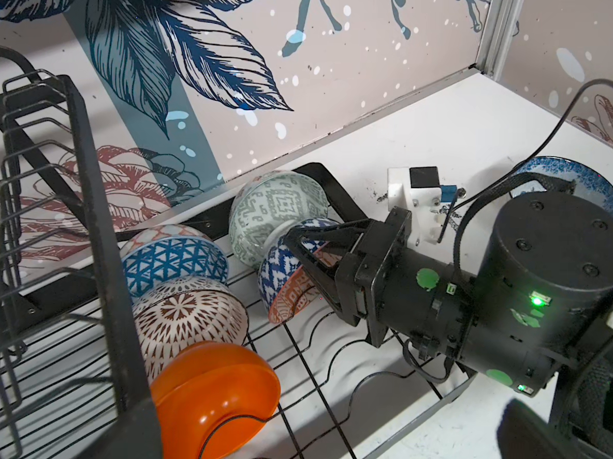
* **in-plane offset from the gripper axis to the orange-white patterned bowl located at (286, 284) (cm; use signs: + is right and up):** (-3.1, -10.1)
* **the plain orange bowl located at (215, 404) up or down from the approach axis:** down
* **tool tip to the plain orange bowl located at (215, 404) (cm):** 24.2
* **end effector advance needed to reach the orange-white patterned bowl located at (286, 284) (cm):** 19.0
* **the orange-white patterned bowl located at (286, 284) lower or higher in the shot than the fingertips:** higher
